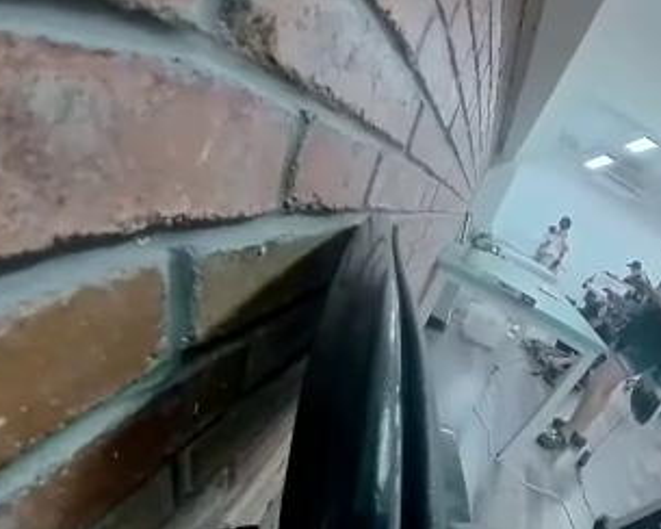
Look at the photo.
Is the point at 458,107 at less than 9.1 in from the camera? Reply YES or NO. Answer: NO
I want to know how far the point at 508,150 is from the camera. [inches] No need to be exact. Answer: 81 in
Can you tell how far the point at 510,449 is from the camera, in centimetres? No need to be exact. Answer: 132 cm
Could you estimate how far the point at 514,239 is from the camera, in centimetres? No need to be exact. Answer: 501 cm
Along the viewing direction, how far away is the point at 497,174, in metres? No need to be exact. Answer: 2.31 m
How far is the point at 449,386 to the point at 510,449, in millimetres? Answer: 588 mm
